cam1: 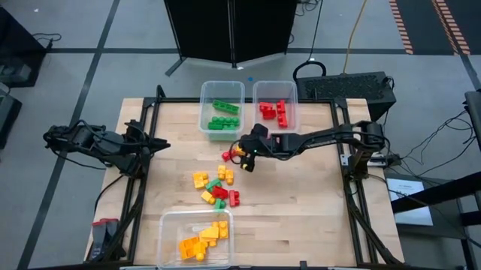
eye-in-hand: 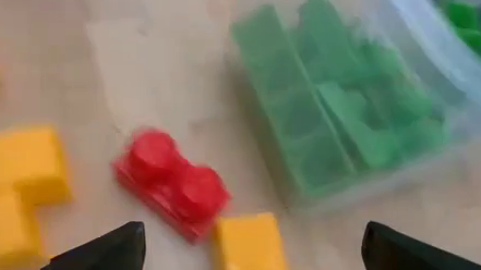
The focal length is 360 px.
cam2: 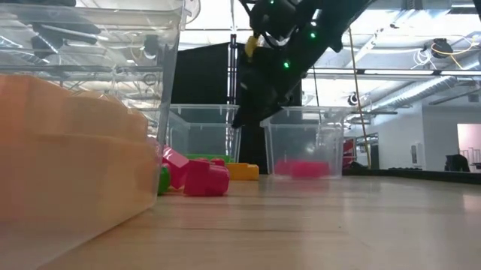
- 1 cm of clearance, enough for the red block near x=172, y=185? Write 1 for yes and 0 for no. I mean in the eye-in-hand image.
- 0
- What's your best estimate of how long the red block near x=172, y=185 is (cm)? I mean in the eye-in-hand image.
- 5.5 cm.
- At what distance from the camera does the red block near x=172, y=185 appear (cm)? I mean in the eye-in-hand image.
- 17.9 cm.
